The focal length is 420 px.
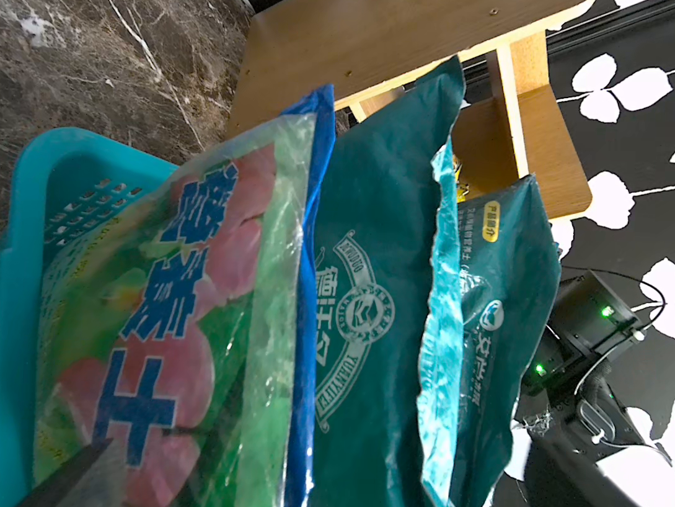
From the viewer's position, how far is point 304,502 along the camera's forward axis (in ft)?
0.355

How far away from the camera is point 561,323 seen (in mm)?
416

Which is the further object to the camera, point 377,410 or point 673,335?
point 673,335

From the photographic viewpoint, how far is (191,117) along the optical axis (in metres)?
0.445

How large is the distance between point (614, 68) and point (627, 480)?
746 millimetres

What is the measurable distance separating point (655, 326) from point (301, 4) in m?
0.794

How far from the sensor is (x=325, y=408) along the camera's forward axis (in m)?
0.155

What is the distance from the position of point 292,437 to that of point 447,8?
423 millimetres

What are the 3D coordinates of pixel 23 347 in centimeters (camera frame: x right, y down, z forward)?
(-12.0, 3.3, 15.9)

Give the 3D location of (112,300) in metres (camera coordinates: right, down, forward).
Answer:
(-0.073, 0.014, 0.135)

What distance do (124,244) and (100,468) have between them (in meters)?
0.078

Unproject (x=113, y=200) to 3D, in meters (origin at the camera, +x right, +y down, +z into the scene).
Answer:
(-0.126, -0.028, 0.230)

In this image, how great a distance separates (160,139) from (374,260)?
0.311m

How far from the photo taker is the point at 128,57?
377 millimetres

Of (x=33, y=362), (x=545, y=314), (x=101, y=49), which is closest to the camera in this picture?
(x=33, y=362)

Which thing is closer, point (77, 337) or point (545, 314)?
point (77, 337)

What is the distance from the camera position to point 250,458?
106mm

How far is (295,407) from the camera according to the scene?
4.33 inches

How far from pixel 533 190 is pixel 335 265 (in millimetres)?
148

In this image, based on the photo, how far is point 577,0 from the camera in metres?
0.334

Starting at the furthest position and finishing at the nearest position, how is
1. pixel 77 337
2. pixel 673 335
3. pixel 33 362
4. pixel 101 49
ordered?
pixel 673 335
pixel 101 49
pixel 33 362
pixel 77 337

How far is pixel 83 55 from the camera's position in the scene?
1.093 feet

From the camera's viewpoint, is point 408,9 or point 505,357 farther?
point 408,9
